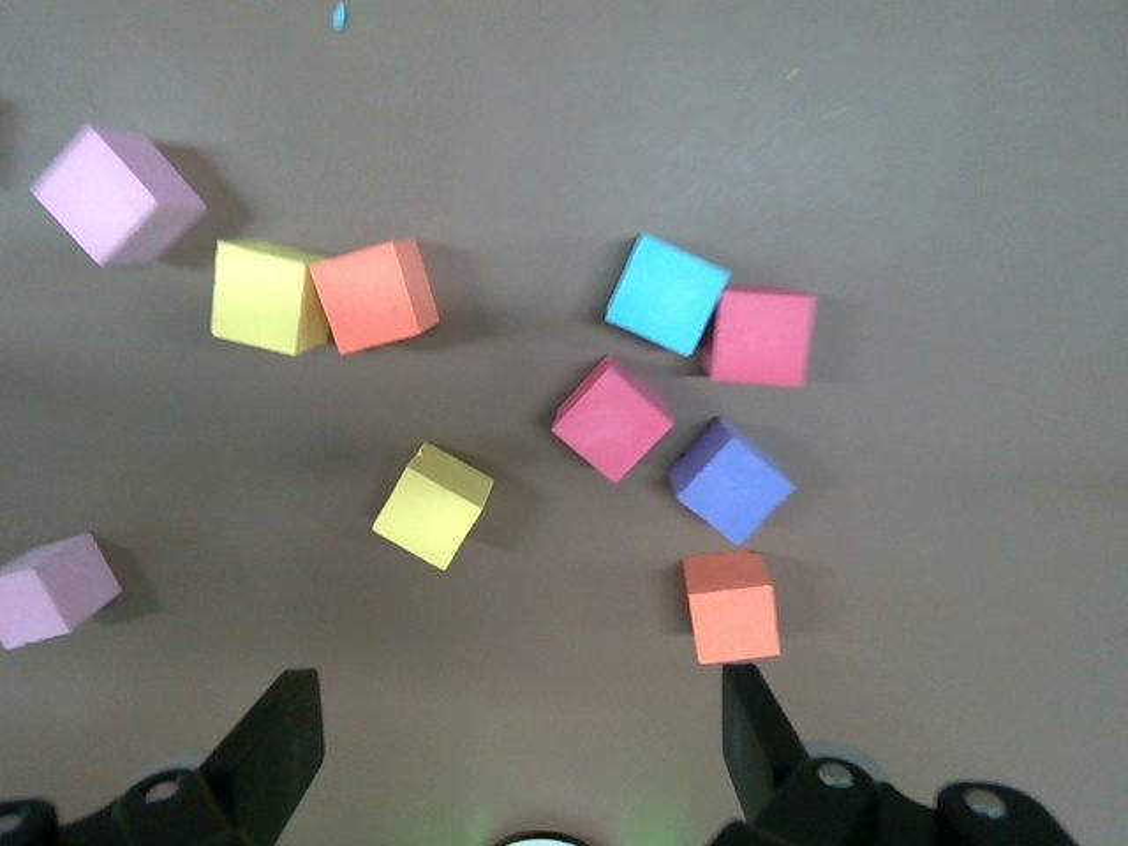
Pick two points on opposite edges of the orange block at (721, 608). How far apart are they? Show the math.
Actual size ≈ 6.2 cm
Edges: (690, 613), (775, 600)
Size in pixels = √((775 - 690)² + (613 - 600)²) = 86 px
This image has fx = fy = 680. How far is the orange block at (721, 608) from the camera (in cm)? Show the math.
Depth = focal length · actual size / size in pixels = 680 · 6.2 / 86 = 49.0 cm
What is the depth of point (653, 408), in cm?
45.7
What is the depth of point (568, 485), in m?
0.541
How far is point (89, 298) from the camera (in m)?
0.519
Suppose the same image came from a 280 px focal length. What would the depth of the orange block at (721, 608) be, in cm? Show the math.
Depth = focal length · actual size / size in pixels = 280 · 6.2 / 86 = 20.2 cm
